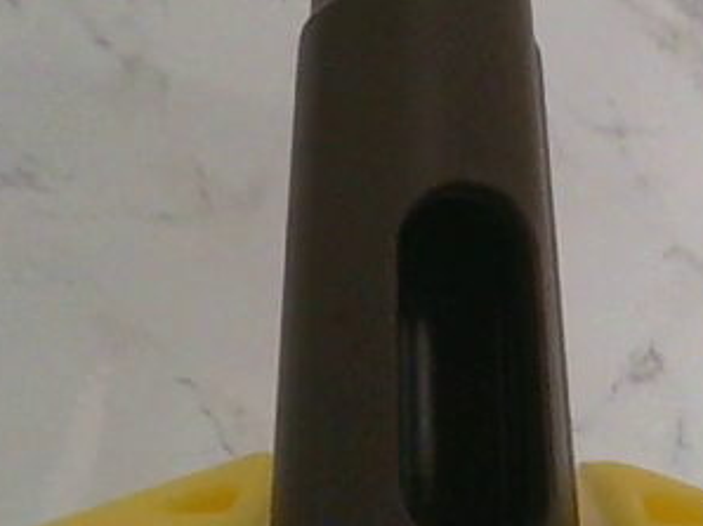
What distance is there between the spot at pixel (281, 439) and the spot at pixel (364, 220)? (in centimeters) No need to be exact. Number only.
2
how far away is the spot at pixel (260, 461) from the camera in this shot
(in centimeters) No need to be exact. Number only.
9
Can you tell me whether the spot at pixel (364, 220) or the spot at pixel (576, 303) is closer to the camera?
spot at pixel (364, 220)
From where this photo was taken, how far away is the spot at pixel (281, 439)? (in centimeters) No need to be exact. Number only.
7
